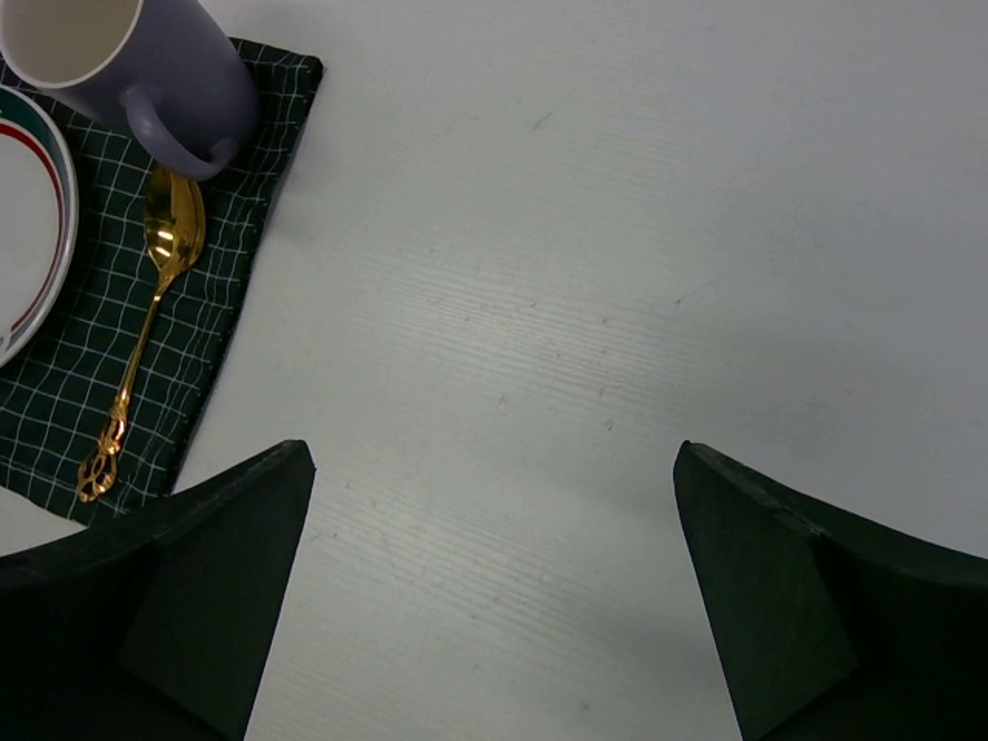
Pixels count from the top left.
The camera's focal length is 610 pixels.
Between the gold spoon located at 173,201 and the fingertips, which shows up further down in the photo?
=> the fingertips
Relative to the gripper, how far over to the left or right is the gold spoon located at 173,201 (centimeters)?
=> 17.6 centimeters to the left
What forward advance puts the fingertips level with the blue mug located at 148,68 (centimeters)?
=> about 19.4 centimeters
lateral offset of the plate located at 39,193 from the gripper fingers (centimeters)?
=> 28.5 centimeters to the left
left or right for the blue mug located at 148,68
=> left
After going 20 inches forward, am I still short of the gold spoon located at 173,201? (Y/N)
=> N
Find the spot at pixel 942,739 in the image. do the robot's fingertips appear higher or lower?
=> higher
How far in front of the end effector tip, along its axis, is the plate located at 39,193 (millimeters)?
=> about 247 millimeters
